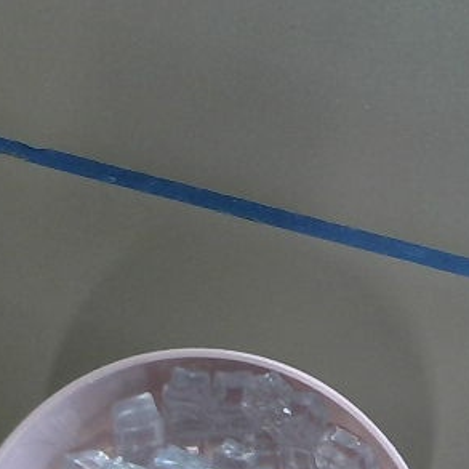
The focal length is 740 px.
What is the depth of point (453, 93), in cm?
40.0
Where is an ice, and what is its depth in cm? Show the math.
Position in the image: (138, 431)
Endpoints: (134, 395), (141, 464)
Apparent size = sqrt((141 - 134)^2 + (464 - 395)^2) = 69 px
True size: about 3.2 cm
Distance from the camera = focal length * true size / apparent size = 740 * 3.2 / 69 = 34.3 cm
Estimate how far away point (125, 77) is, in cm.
40.3
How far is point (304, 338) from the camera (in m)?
0.399
